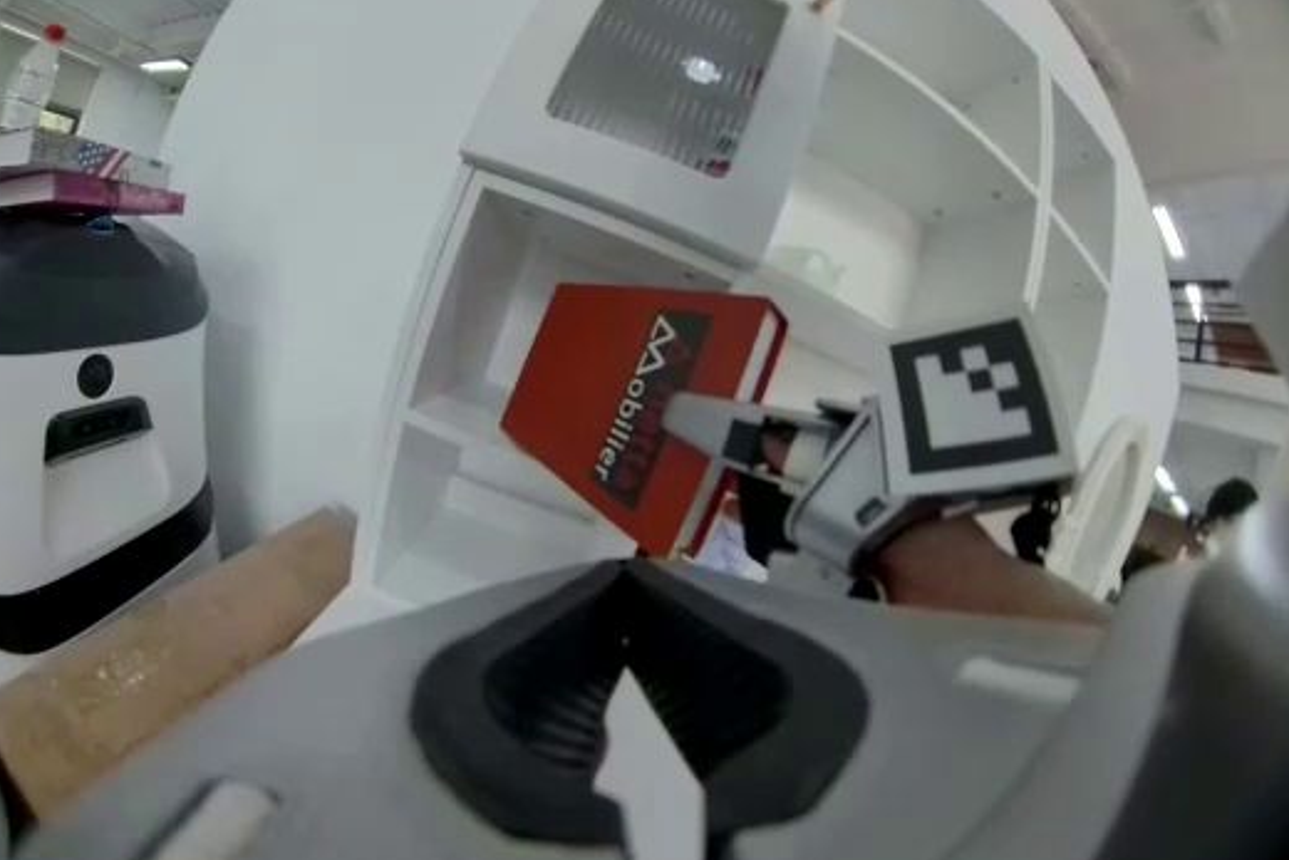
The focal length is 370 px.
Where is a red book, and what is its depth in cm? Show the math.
Position in the image: (633, 400)
Edges: (592, 506), (681, 288)
Size in the image = sqrt((681 - 592)^2 + (506 - 288)^2) = 235 px
Real size: about 16.8 cm
Distance from the camera = focal length * real size / size in the image = 370 * 16.8 / 235 = 26.5 cm
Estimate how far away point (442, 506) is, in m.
0.595
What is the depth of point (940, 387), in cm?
10.5
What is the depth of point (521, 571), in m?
0.532
